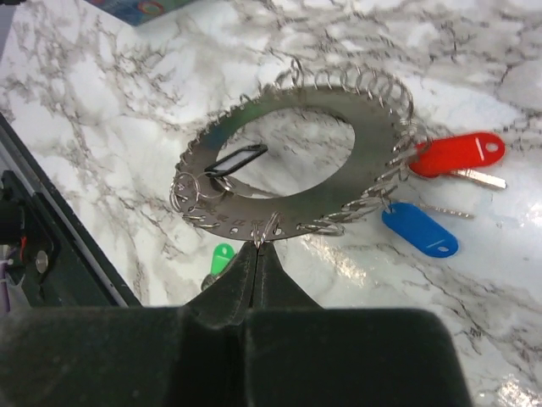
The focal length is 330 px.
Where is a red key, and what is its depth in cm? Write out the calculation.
Pixel: (453, 153)
Edge pixels: (453, 136), (460, 170)
Apparent span = √((460 - 453)² + (170 - 136)²) = 35 px
Real span ≈ 2.0 cm
Depth = focal length × real span / apparent span = 330 × 2.0 / 35 = 18.9 cm
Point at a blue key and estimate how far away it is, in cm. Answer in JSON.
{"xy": [419, 231], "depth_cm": 19.6}
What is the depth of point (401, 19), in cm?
21.4
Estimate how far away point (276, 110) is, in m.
0.258
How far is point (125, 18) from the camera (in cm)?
34.4
